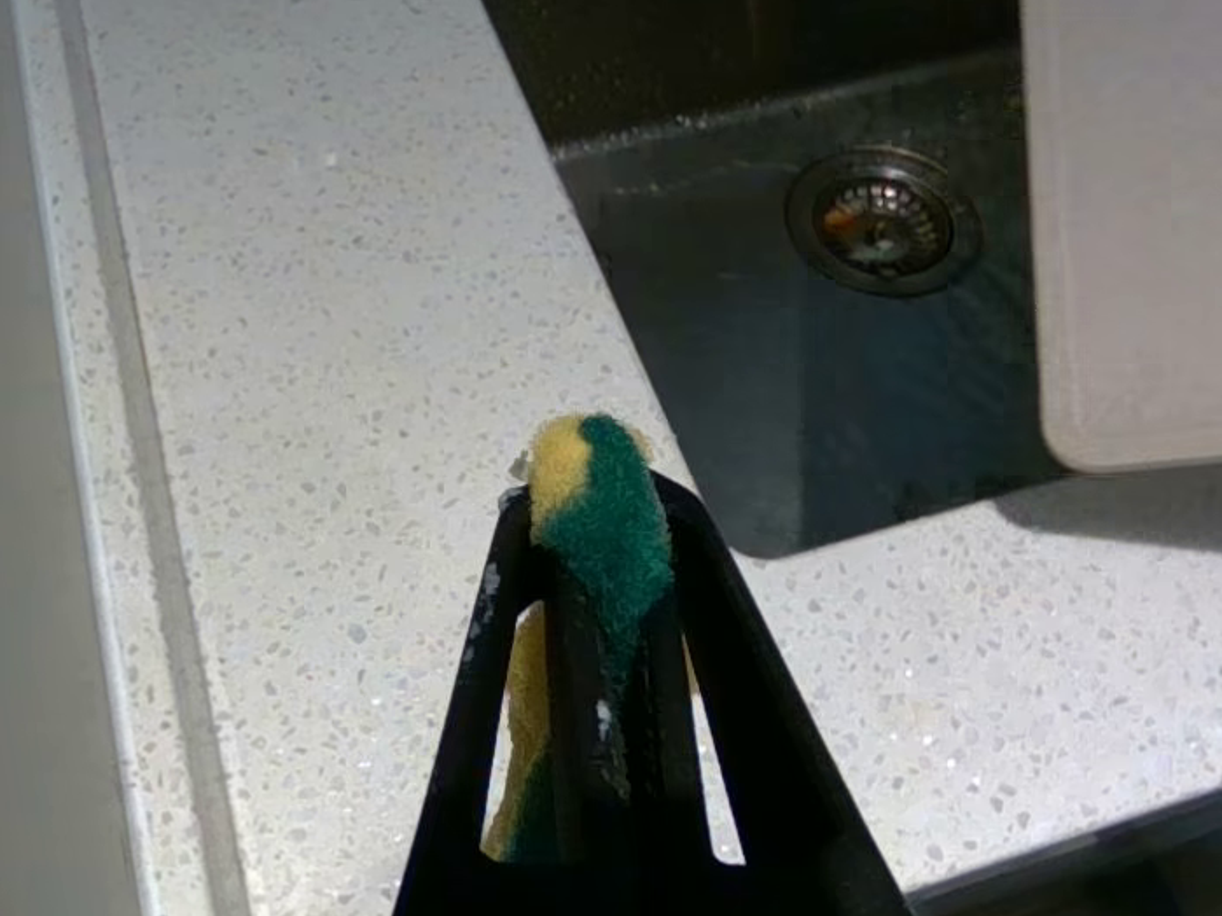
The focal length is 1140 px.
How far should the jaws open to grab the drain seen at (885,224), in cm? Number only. 11.9
